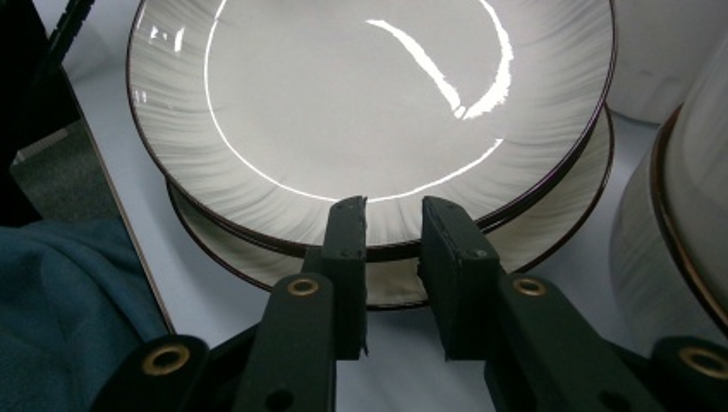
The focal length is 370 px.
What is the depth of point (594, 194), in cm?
10.9
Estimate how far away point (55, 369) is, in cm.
14.9
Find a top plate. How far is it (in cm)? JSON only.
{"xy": [361, 95], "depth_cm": 17.7}
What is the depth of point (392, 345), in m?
0.13
